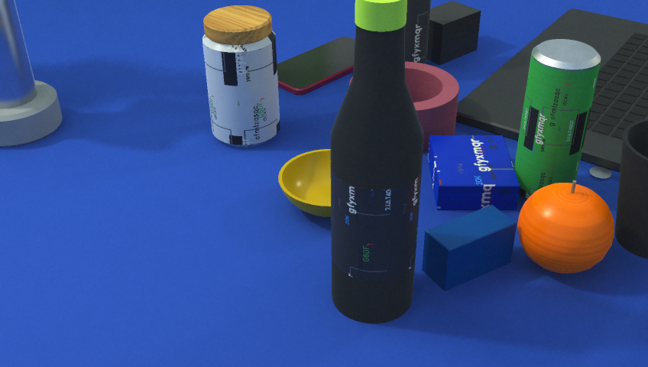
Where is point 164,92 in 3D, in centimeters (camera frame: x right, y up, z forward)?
(-17.7, 10.1, 84.4)

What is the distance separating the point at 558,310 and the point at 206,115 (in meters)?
0.417

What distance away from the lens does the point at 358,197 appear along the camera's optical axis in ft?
1.583

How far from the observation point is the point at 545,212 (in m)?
0.553

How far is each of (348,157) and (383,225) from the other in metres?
0.054

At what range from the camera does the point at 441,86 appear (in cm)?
75.1

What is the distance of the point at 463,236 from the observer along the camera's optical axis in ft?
1.829

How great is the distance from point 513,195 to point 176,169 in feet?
1.007

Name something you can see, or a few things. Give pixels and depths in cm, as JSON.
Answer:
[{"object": "box", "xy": [472, 173], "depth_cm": 65.2}, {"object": "jar", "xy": [241, 75], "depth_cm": 69.4}]

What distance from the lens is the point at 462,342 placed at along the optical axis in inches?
20.64

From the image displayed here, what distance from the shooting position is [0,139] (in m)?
0.739

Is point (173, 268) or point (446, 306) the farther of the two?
point (173, 268)

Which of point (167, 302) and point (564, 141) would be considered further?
point (564, 141)

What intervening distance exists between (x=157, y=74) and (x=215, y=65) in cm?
20.8

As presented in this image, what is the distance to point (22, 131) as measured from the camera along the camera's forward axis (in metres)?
0.740

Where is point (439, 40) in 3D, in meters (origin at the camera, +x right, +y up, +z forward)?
(0.133, 0.165, 0.879)

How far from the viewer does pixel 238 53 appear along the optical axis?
0.682 metres

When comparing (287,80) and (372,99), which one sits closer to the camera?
(372,99)
